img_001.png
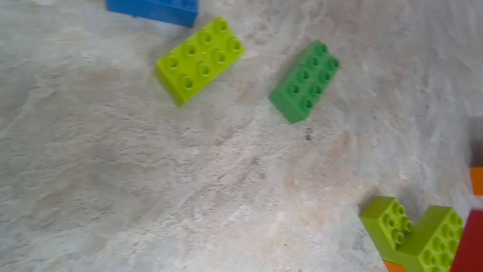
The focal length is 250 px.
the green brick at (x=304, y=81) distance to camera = 19.9 cm.
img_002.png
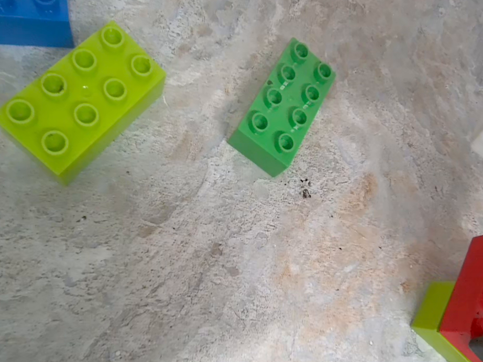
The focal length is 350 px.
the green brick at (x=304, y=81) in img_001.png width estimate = 3.4 cm.
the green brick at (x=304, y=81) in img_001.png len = 6.5 cm.
